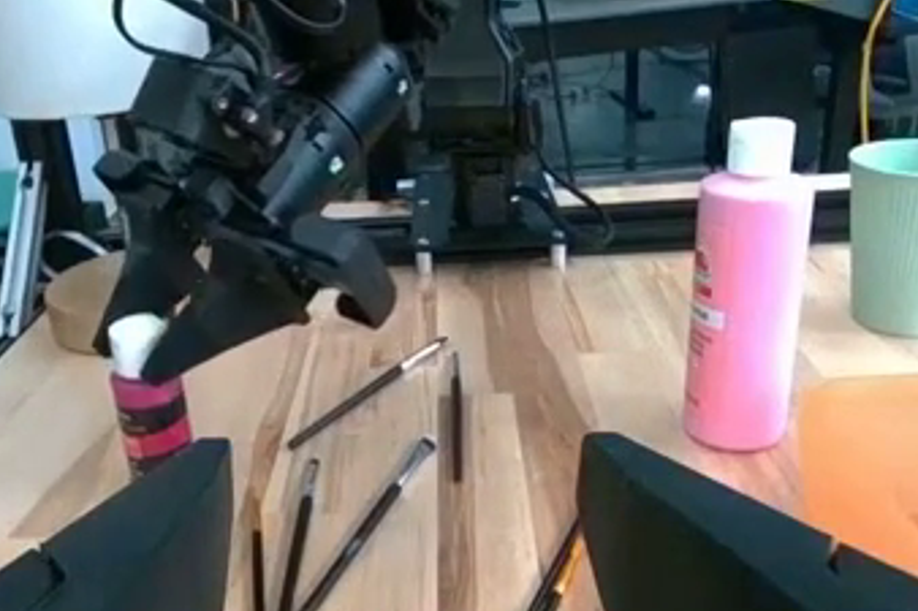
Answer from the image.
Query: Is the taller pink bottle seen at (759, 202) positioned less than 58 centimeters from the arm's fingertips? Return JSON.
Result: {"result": true}
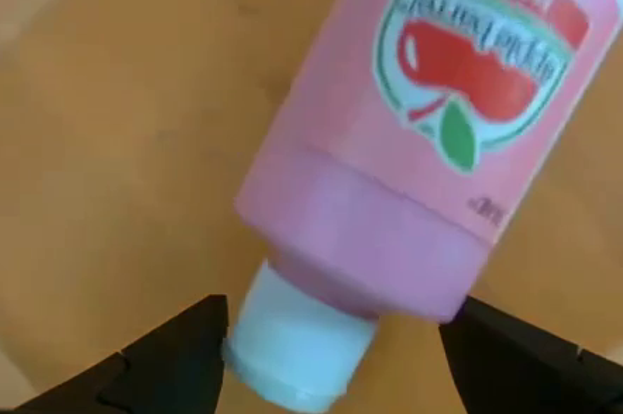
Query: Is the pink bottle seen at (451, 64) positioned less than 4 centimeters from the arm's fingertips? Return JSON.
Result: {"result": false}
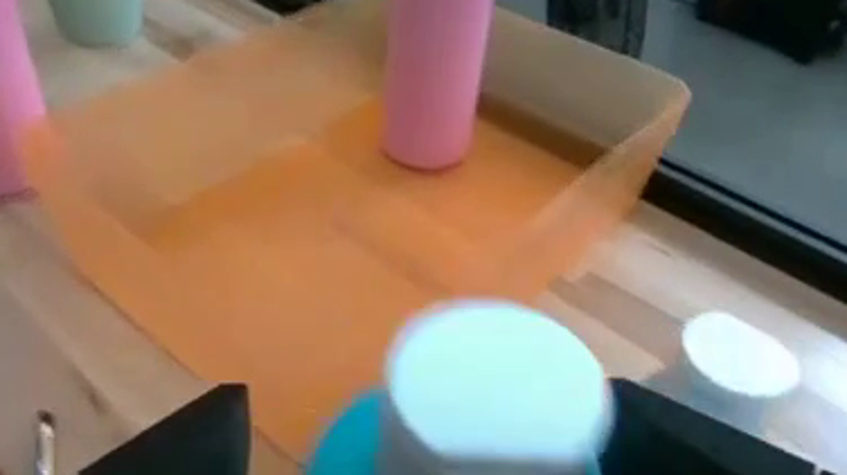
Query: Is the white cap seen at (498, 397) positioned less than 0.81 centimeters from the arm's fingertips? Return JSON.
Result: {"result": false}
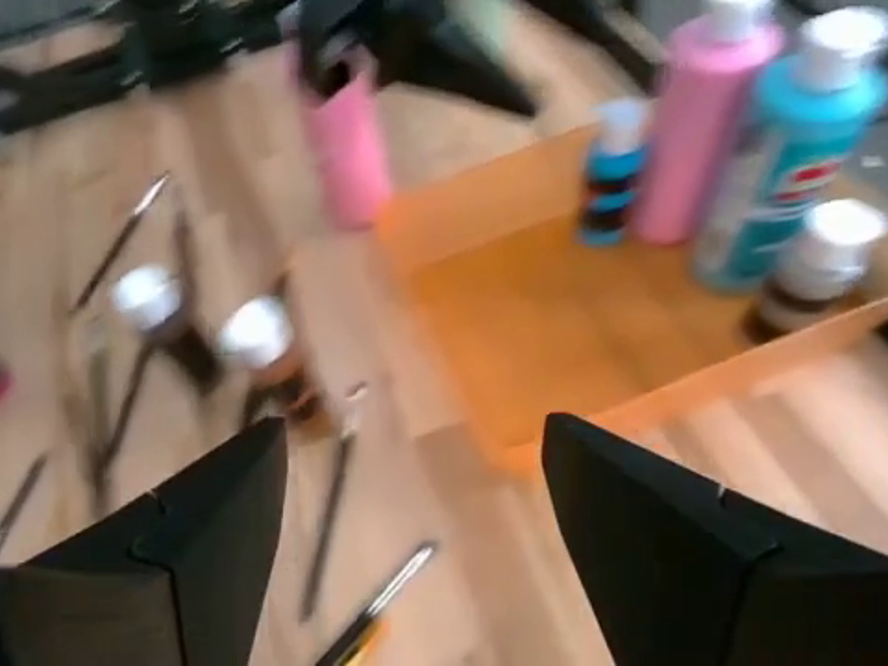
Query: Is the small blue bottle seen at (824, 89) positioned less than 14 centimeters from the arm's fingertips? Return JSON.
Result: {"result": false}
